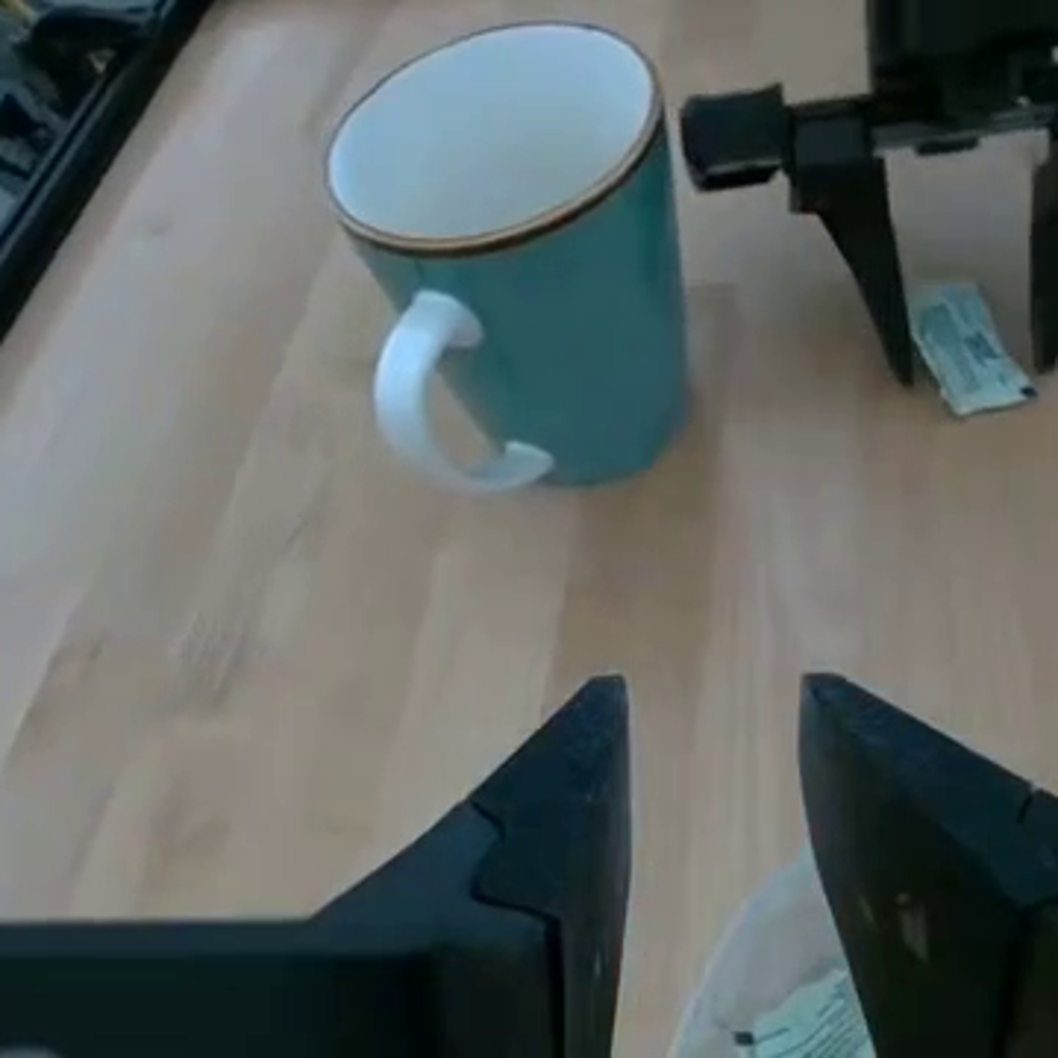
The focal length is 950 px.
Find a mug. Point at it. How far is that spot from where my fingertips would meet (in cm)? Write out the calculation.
Where the fingertips would meet: at (707, 705), depth ~ 11.0 cm
Mug: at (498, 180), depth ~ 24.1 cm
Forward = object depth - fingertip depth = 24.1 - 11.0 = 13.1 cm
Right of the fingertips ~ -4.1 cm
Down from the fingertips ~ -11.0 cm
Straight-line distance = sqrt(forward**2 + right**2 + down**2) = sqrt(13.1**2 + (-4.1)**2 + (-11.0)**2) = 17.6 cm
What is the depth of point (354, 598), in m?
0.33
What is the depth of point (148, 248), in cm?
46.7
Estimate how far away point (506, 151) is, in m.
0.25
